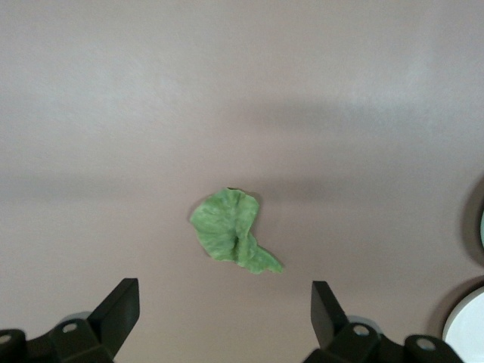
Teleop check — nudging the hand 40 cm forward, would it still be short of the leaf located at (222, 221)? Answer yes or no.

No.

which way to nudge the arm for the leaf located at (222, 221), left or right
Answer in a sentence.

The side of the gripper that the leaf located at (222, 221) is on is the left.

